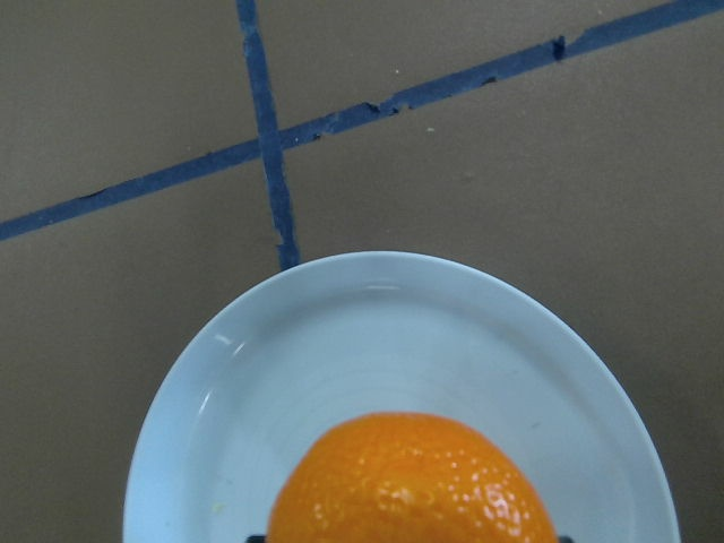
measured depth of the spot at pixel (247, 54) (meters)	0.25
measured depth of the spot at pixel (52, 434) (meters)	0.24
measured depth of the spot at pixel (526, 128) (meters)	0.21
